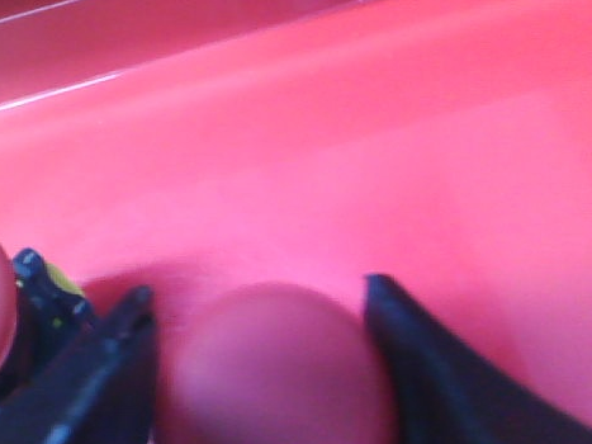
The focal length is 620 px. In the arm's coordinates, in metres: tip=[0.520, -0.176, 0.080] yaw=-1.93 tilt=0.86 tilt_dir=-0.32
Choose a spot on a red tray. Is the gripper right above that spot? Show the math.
Red tray: pixel (359, 122)
Where the gripper would land: (269, 329)
Error right in the image: about 0.029 m
Error up in the image: about 0.081 m
Image right, in the arm's axes = (cos(yaw), sin(yaw)) = (cos(-1.93), sin(-1.93)) = (-0.352, -0.936)
Image up, in the arm's axes = (-sin(yaw), cos(yaw)) = (0.936, -0.352)
Move = error right * image right + error up * image up = 0.029 * (-0.352, -0.936) + 0.081 * (0.936, -0.352) = (0.066, -0.056) m
Target = tip + move = (0.520, -0.176) + (0.066, -0.056) = (0.586, -0.232) m
Length of the move = sqrt(0.066^2 + (-0.056)^2) = 0.087 m
Lined up (within 0.02 m)? 0.087 >= 0.02, so no
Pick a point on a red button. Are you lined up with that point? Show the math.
Red button: pixel (276, 388)
Where the gripper would land: (269, 329)
Error right in the image: about 0.002 m
Error up in the image: about -0.013 m
Image right, in the arm's axes = (cos(yaw), sin(yaw)) = (cos(-1.93), sin(-1.93)) = (-0.352, -0.936)
Image up, in the arm's axes = (-sin(yaw), cos(yaw)) = (0.936, -0.352)
Move = error right * image right + error up * image up = 0.002 * (-0.352, -0.936) + (-0.013) * (0.936, -0.352) = (-0.013, 0.003) m
Target = tip + move = (0.520, -0.176) + (-0.013, 0.003) = (0.507, -0.173) m
Length of the move = sqrt((-0.013)^2 + 0.003^2) = 0.013 m
Lined up (within 0.02 m)? 0.013 < 0.02, so yes
